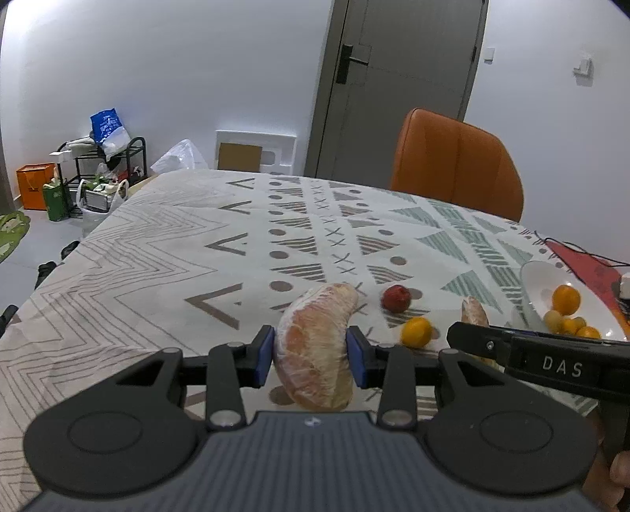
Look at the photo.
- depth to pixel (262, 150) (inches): 61
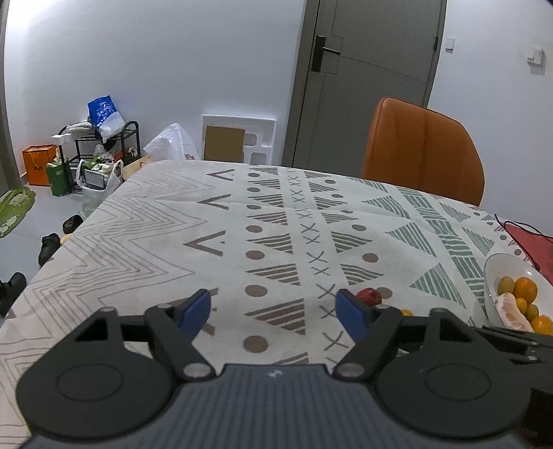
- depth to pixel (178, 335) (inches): 3
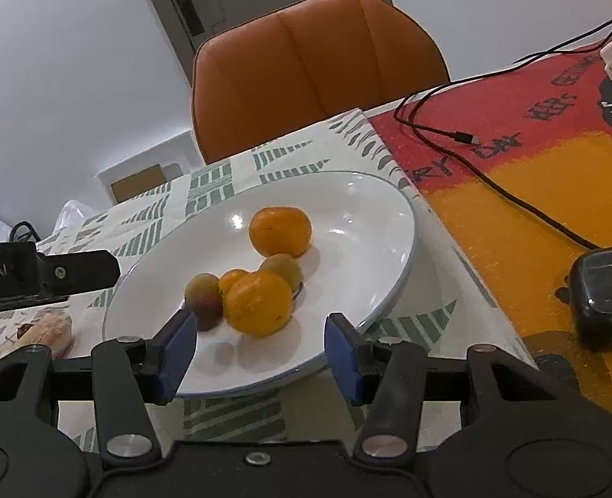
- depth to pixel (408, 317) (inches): 9
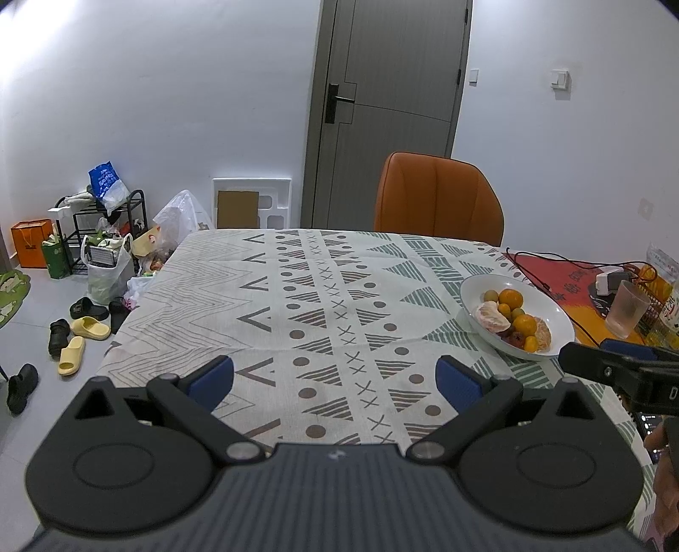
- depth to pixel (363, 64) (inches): 57
